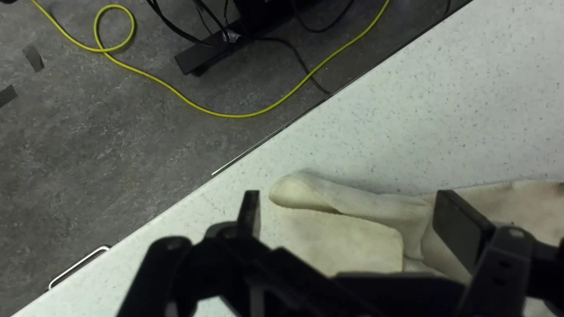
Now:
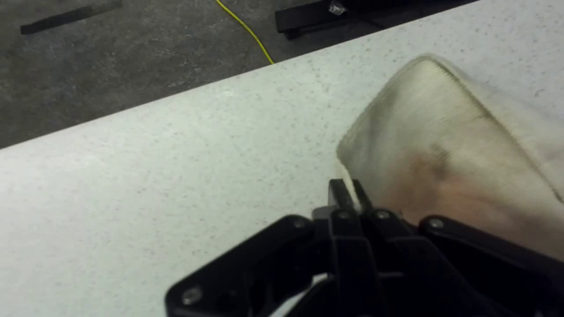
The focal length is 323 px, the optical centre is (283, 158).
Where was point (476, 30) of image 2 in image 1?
[316, 135]
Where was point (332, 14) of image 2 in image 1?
[228, 43]
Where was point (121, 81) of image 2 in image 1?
[47, 169]
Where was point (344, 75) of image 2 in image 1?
[233, 197]
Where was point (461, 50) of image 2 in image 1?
[311, 153]
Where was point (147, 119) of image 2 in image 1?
[86, 282]
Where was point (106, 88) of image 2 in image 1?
[34, 182]
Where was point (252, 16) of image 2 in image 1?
[154, 65]
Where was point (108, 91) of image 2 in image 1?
[37, 184]
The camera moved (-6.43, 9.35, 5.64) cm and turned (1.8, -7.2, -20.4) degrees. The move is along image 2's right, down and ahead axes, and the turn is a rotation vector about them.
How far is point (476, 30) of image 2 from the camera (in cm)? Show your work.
Same point in image 1: (316, 135)
Lens distortion: small
With the camera's turn undone = (316, 135) rotated by (-1.8, 7.2, 20.4) degrees = (361, 165)
Disparity in y = 165 - 30 = 135 px
Pixels from centre = 165 - 158 = 7 px
Depth = (focal length × move down - pixels from centre × move ahead) / disparity = (323 × 9.35 - 7 × 5.64) / 135 = (3020.05 - 39.48) / 135 = 2980.57 / 135 = 22.1 cm
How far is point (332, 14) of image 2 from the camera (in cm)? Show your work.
Same point in image 1: (228, 43)
Lens distortion: small
With the camera's turn undone = (228, 43) rotated by (-1.8, 7.2, 20.4) degrees = (309, 50)
Disparity in y = 50 - 14 = 36 px
Pixels from centre = 50 - 158 = -108 px
Depth = (focal length × move down - pixels from centre × move ahead) / disparity = (323 × 9.35 - (-108) × 5.64) / 36 = (3020.05 - (-609.12)) / 36 = 3629.17 / 36 = 100.8 cm
